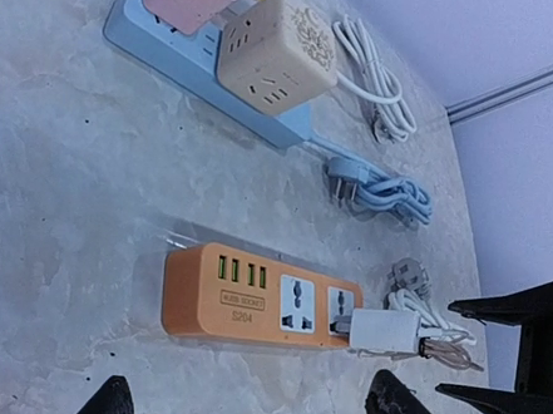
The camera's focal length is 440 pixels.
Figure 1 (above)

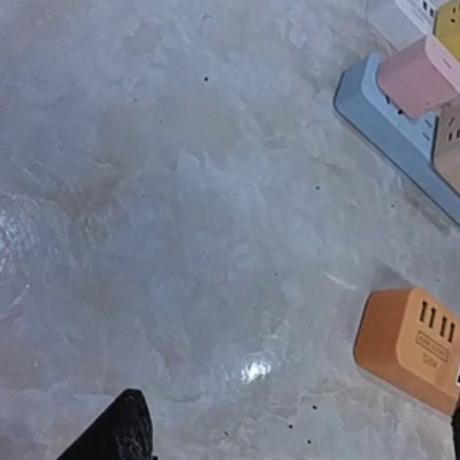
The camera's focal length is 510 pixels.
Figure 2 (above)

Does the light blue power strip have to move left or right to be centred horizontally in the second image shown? left
